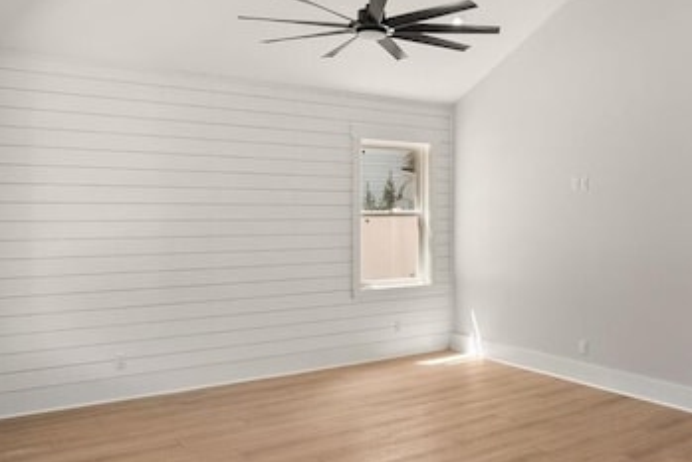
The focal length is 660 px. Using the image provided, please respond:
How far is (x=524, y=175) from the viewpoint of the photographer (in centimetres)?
670

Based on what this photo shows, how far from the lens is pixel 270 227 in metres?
6.72

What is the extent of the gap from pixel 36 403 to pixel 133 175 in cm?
198

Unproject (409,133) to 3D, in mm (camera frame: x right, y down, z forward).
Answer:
(740, -1109, 7479)

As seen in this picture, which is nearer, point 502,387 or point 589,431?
point 589,431

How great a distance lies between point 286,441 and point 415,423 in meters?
0.98

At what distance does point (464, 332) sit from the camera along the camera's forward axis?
7697 millimetres

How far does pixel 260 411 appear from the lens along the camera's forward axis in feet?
18.7

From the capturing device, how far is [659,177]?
5.22m

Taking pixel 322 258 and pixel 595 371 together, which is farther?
pixel 322 258

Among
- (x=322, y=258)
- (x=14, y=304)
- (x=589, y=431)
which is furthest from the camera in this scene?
(x=322, y=258)

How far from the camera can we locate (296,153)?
22.4 ft

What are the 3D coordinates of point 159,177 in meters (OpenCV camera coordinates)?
(-1.60, -0.48, 6.23)

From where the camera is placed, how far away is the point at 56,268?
5888 millimetres

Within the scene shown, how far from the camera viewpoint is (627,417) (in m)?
4.99

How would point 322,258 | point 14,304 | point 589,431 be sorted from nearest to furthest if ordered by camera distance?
1. point 589,431
2. point 14,304
3. point 322,258

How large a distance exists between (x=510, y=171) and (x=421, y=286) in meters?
1.72

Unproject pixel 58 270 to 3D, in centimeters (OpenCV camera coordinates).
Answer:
(-228, 31, 589)

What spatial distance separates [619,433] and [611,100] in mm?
2875

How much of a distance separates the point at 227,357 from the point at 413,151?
10.1 ft

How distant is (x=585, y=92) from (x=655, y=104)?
0.79 m

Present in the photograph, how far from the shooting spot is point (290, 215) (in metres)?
6.82

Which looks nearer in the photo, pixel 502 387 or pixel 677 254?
pixel 677 254
